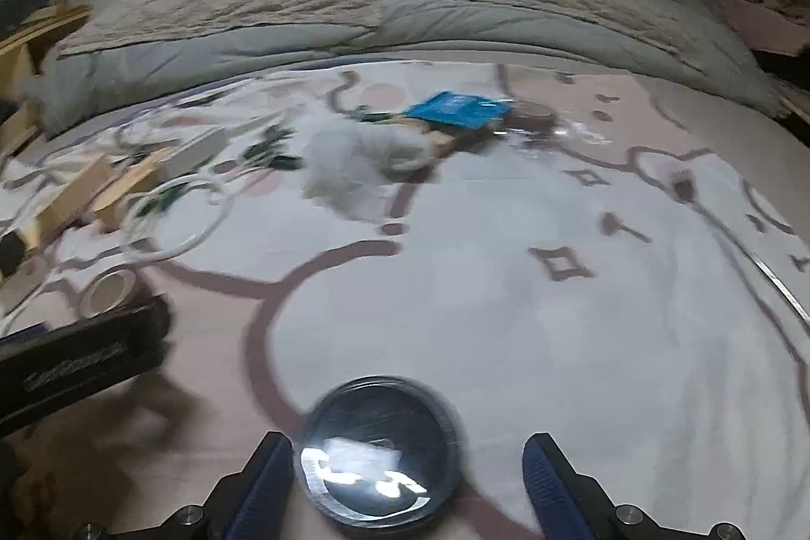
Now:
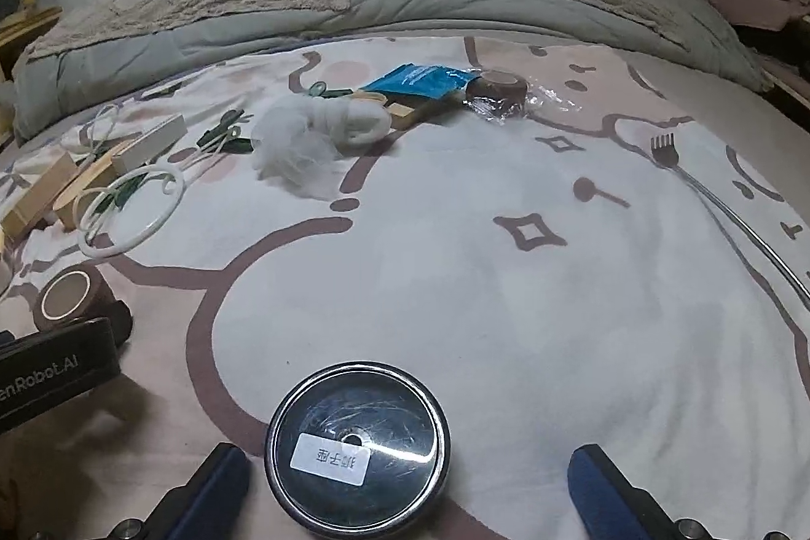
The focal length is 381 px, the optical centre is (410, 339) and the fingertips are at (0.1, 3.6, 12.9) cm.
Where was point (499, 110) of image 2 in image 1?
[532, 142]
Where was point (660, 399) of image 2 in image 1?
[672, 423]
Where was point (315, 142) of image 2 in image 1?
[363, 167]
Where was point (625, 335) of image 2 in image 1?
[644, 362]
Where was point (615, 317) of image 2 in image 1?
[635, 346]
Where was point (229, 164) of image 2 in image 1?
[275, 180]
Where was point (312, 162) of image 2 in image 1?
[362, 186]
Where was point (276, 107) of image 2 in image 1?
[326, 131]
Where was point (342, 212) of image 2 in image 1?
[391, 236]
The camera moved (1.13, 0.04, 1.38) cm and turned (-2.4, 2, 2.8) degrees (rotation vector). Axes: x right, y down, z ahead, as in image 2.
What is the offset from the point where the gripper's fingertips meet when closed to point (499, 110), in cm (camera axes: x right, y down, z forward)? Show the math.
Same point in image 1: (532, 142)
Lens distortion: too large to triangulate
Estimated depth ≈ 22.9 cm
Right of the camera ≈ 6.4 cm
Down from the camera ≈ -16.3 cm
From the fingertips = (right, down, depth) − fingertips = (6.4, -16.3, 22.9) − (0.1, 3.6, 12.9) = (6.3, -19.9, 10.0) cm
Between the fingers? no
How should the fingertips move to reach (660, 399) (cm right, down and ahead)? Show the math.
Same point in image 1: (672, 423)
Lens distortion: too large to triangulate
Estimated depth ≈ 11.0 cm
Right of the camera ≈ 8.7 cm
Down from the camera ≈ 2.1 cm
From the fingertips = (right, down, depth) − fingertips = (8.7, 2.1, 11.0) − (0.1, 3.6, 12.9) = (8.6, -1.5, -1.9) cm
Between the fingers? no
